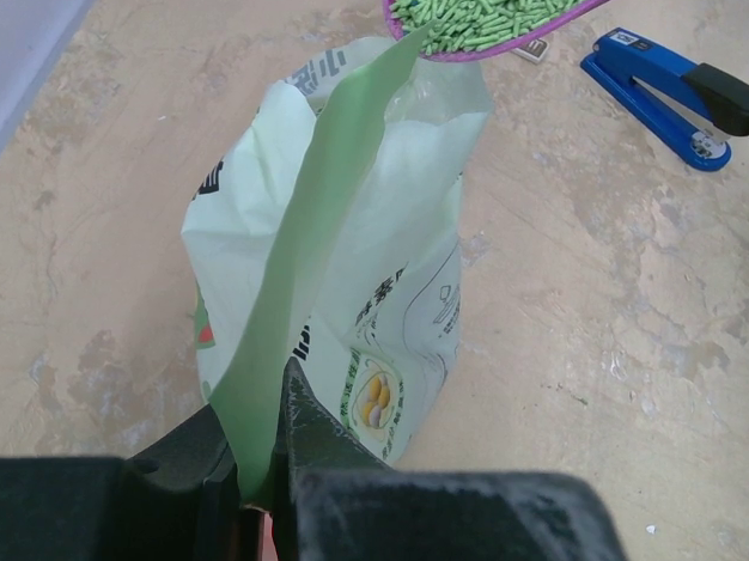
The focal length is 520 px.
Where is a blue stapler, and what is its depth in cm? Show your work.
Location: (653, 80)
Opposite edges: (611, 31), (733, 135)
Apparent size = √((733 - 611)² + (135 - 31)²) = 160 px
Physical size ≈ 13.6 cm
Depth = focal length × physical size / apparent size = 520 × 13.6 / 160 = 44.2 cm
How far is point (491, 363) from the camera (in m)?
0.387
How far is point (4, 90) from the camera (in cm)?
51.7
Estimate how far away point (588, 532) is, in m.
0.032
